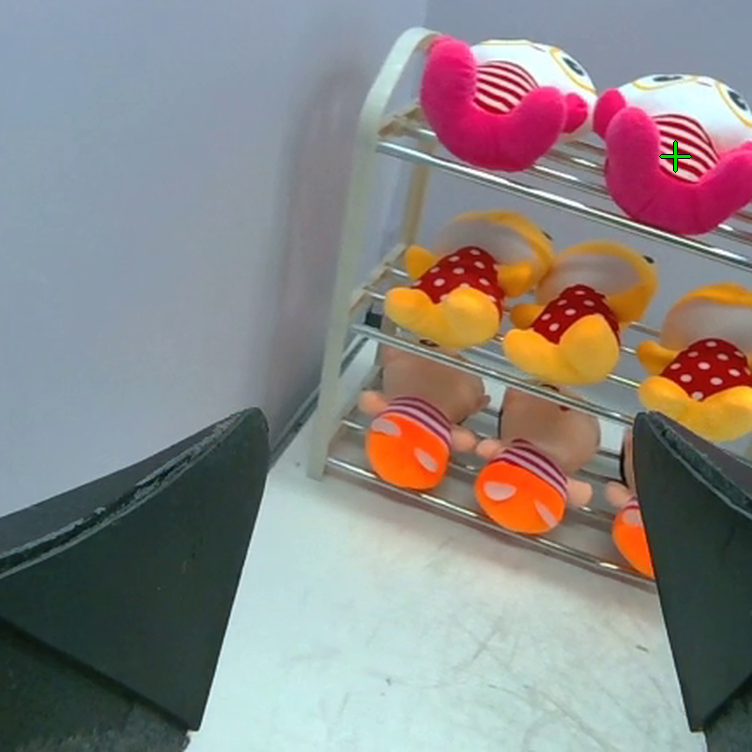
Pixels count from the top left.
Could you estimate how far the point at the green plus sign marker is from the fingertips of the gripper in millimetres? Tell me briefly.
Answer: approx 381 millimeters
